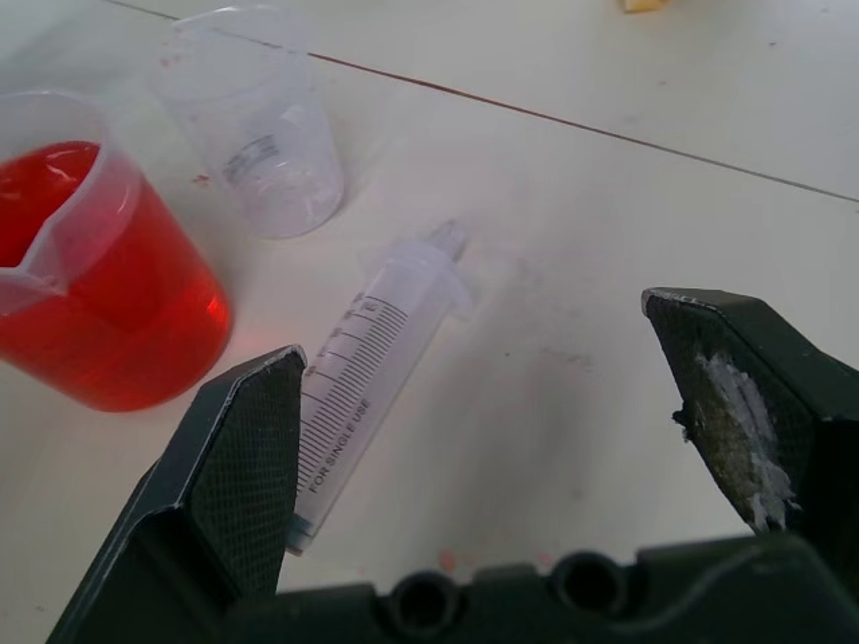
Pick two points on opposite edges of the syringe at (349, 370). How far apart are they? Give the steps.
Physical size ~ 3.4 cm
Endpoints: (320, 350), (394, 402)
Size in pixels = sqrt((394 - 320)**2 + (402 - 350)**2) = 90 px
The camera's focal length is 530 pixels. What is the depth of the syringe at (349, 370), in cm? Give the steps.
Depth = focal length * physical size / size in pixels = 530 * 3.4 / 90 = 20.0 cm
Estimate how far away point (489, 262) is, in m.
0.235
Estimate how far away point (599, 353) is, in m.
0.210
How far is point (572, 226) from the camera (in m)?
0.243
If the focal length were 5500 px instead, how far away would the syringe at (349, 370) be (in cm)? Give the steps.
Depth = focal length * physical size / size in pixels = 5500 * 3.4 / 90 = 207.8 cm
